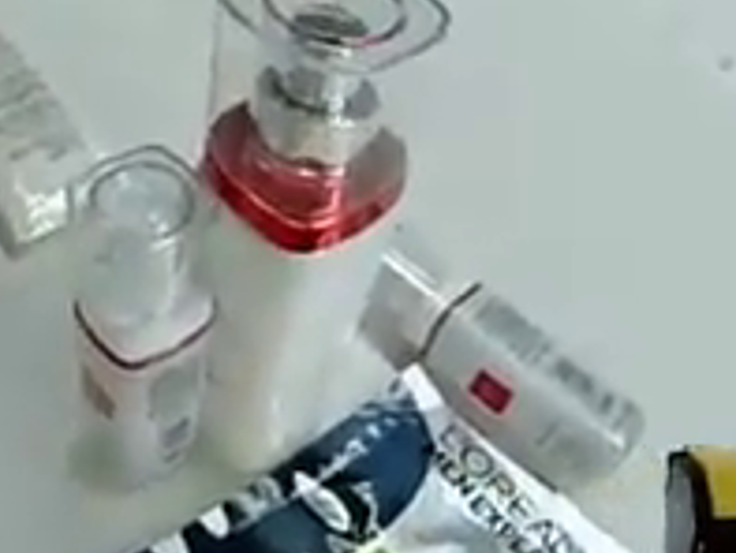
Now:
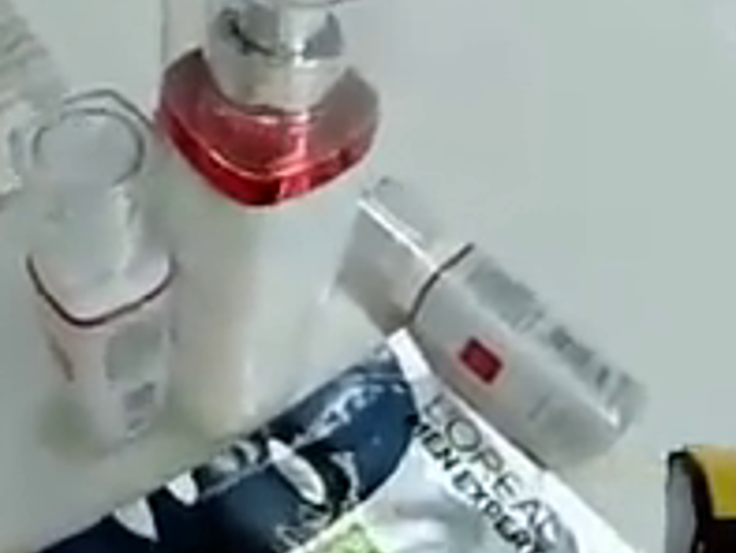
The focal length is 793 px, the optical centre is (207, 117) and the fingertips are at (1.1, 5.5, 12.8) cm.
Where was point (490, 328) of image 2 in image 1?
[498, 361]
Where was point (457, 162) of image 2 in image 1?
[456, 203]
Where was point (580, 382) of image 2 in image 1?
[586, 410]
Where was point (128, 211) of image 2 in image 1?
[176, 257]
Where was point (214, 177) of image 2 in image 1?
[260, 225]
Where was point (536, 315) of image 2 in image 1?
[542, 349]
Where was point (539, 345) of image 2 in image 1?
[547, 377]
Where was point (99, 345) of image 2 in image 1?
[143, 386]
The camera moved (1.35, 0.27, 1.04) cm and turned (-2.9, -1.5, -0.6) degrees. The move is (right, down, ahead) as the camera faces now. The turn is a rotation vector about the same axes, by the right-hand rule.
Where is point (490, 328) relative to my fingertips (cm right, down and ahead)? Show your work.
Match in image 1: (498, 361)
Lens distortion: too large to triangulate
Depth by eye: about 23.5 cm
Right of the camera: about 9.0 cm
Down from the camera: about 6.7 cm
Offset = (right, down, depth) - fingertips = (9.0, 6.7, 23.5) - (1.1, 5.5, 12.8) = (7.9, 1.2, 10.7) cm
Between the fingers? no
